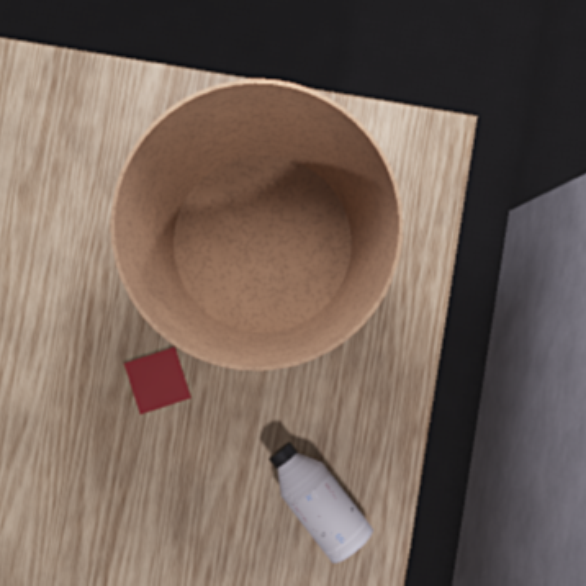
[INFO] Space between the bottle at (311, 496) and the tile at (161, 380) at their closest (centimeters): 10.7
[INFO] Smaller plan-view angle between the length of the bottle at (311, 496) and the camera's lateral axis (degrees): 52
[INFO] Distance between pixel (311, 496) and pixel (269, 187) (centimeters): 33.6
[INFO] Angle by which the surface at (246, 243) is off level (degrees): 0
